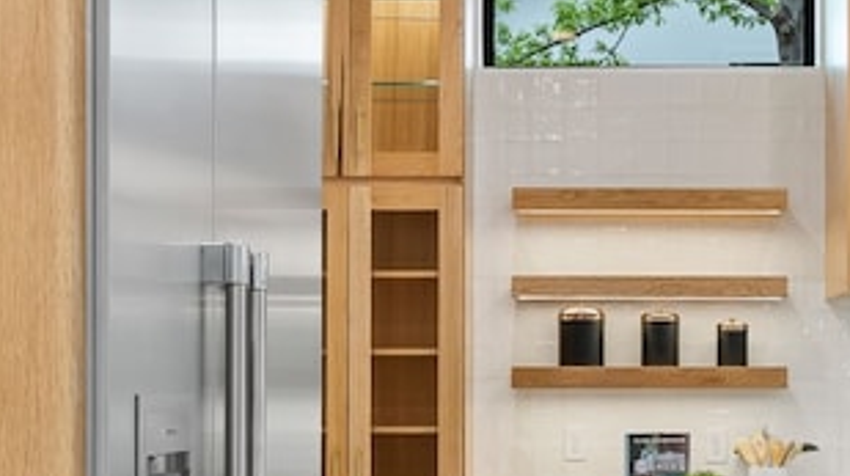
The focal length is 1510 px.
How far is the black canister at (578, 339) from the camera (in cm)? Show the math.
Opposite edges: (580, 305), (580, 367)
Actual size ≈ 20.3 cm
Apparent size = 367 - 305 = 62 px
Depth = focal length × actual size / apparent size = 1510 × 20.3 / 62 = 494.4 cm
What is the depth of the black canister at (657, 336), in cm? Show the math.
Opposite edges: (660, 312), (660, 367)
Actual size ≈ 17.9 cm
Apparent size = 367 - 312 = 55 px
Depth = focal length × actual size / apparent size = 1510 × 17.9 / 55 = 491.4 cm
